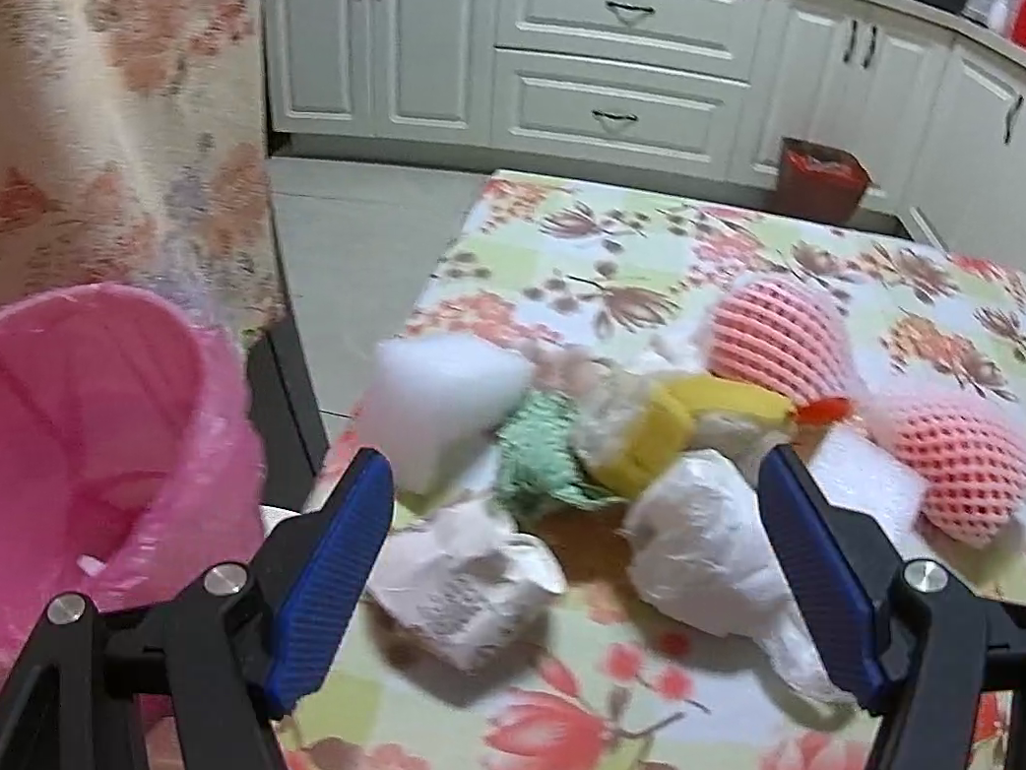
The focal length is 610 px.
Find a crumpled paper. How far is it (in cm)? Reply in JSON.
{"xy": [472, 581], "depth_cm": 21.2}
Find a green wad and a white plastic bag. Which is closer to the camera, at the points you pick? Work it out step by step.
Green wad: at (539, 453), depth ~ 28.1 cm
White plastic bag: at (699, 544), depth ~ 22.2 cm
Depths: 22.2 < 28.1
Closer: white plastic bag
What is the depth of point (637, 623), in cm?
24.9
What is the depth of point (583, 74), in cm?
164.9
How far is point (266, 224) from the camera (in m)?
0.620
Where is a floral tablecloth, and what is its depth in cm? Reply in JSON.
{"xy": [581, 738], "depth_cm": 20.3}
